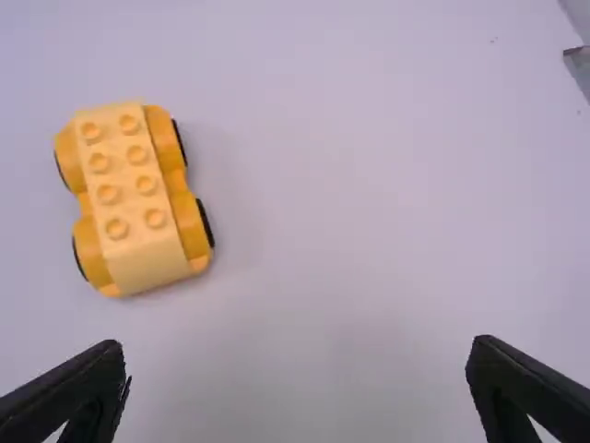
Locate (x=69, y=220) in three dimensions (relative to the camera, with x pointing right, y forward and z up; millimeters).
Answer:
(-120, 190, 3)

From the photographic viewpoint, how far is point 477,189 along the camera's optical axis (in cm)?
23.8

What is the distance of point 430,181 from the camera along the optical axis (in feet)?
0.768

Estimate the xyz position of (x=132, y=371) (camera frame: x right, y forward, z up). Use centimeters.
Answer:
(-8.0, 17.5, -7.1)

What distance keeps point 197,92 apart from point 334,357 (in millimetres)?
177

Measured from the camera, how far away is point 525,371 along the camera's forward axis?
7.2 cm

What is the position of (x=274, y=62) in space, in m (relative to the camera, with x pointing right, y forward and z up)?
(-0.015, 0.241, 0.109)

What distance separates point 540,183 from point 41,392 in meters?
0.290

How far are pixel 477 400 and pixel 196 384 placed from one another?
0.134 m

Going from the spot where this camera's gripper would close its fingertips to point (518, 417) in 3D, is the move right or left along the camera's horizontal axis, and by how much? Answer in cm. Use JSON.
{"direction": "right", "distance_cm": 4.9}

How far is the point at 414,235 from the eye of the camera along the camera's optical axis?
0.221 meters

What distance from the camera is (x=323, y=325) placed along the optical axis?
0.196 m

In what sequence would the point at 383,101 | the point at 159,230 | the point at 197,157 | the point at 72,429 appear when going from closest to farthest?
1. the point at 72,429
2. the point at 159,230
3. the point at 197,157
4. the point at 383,101

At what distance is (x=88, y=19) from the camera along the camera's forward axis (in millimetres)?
227

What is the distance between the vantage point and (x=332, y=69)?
0.247m

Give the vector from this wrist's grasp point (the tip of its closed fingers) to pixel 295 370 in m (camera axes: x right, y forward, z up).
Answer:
(-0.001, 0.093, -0.040)

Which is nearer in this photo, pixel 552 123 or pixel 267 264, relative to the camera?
pixel 267 264

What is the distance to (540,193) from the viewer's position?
246 mm

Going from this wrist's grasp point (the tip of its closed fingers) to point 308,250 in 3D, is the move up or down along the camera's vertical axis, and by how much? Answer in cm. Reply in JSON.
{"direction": "up", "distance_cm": 2.1}

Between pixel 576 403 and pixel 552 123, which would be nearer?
pixel 576 403

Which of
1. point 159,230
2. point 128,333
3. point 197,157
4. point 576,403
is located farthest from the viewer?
point 197,157

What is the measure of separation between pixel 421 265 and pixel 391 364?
2.36 inches

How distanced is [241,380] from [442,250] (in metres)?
0.139

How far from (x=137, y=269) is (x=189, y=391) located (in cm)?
6.7

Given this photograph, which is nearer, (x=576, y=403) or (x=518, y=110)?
(x=576, y=403)

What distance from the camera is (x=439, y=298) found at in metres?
0.212

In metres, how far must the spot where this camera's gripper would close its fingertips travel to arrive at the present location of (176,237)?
0.090
